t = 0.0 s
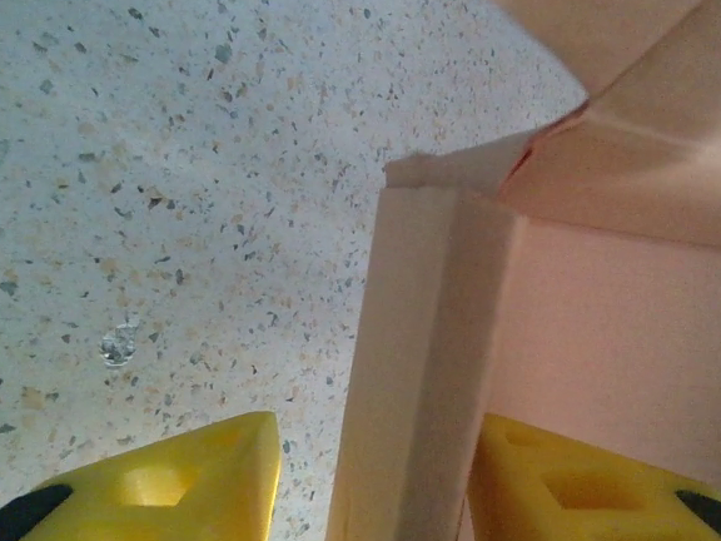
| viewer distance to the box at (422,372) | 6.5 cm. |
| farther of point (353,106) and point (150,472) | Point (353,106). |
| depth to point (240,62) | 12.0 cm. |
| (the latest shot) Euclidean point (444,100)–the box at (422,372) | 17.1 cm. |
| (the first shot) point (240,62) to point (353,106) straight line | 4.8 cm. |
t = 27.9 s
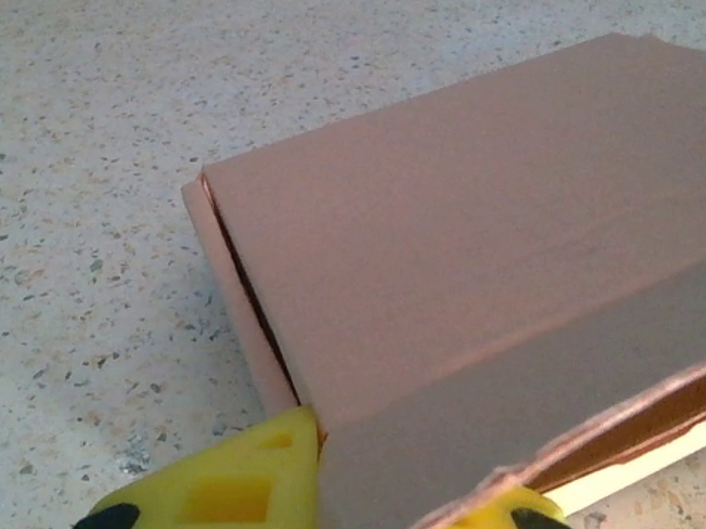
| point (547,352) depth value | 9.1 cm. |
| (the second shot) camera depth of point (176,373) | 15.7 cm. |
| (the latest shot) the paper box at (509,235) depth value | 11.6 cm. |
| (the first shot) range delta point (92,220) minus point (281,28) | -3.1 cm. |
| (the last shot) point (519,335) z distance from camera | 9.6 cm. |
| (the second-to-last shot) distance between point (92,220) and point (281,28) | 7.1 cm. |
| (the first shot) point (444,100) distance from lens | 20.9 cm. |
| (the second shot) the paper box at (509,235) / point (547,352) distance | 3.2 cm. |
